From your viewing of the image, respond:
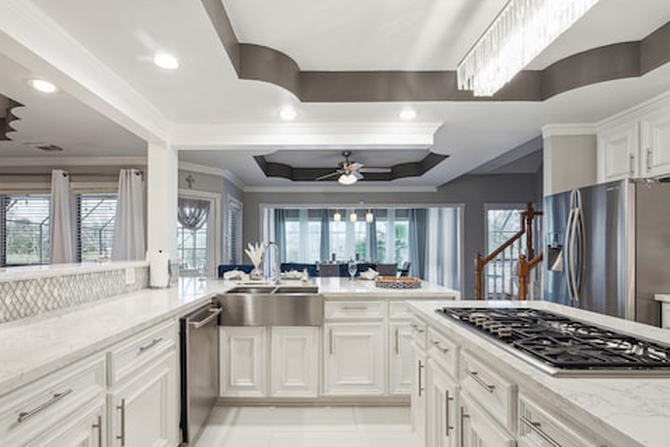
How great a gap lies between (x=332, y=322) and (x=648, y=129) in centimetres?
276

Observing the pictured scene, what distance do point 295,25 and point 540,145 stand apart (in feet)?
10.7

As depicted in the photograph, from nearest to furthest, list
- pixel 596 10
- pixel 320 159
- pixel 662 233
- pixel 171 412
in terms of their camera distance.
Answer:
pixel 171 412 → pixel 596 10 → pixel 662 233 → pixel 320 159

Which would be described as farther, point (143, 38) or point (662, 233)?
point (662, 233)

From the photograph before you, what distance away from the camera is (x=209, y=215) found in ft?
17.7

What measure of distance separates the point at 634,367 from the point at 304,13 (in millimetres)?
2080

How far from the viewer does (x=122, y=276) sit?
2.40 metres

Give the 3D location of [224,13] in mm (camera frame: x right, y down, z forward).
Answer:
(-590, -1105, 2026)

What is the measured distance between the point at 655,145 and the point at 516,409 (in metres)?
2.85

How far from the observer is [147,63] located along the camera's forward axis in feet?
7.04

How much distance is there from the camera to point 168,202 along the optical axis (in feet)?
10.3

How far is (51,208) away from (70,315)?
12.8 feet

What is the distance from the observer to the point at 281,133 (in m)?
3.27

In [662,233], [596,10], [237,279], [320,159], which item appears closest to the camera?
[596,10]

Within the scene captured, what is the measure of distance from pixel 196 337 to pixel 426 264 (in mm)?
7958

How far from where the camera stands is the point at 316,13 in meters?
2.11

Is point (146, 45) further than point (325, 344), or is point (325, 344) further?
point (325, 344)

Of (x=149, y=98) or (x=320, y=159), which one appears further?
(x=320, y=159)

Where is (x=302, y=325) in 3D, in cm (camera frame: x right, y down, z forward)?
(-25, 75, 270)

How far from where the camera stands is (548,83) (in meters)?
2.89

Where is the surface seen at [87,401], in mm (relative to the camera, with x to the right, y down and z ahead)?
(-814, 584, 1156)

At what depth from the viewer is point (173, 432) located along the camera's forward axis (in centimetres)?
185

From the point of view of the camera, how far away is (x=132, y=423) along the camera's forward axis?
1451 millimetres
